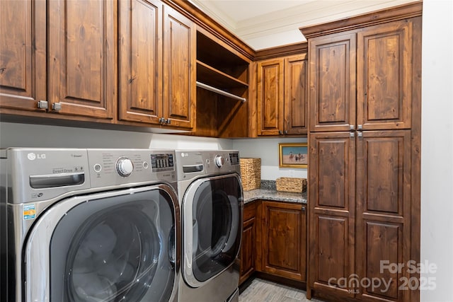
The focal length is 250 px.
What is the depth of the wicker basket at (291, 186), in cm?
291.6
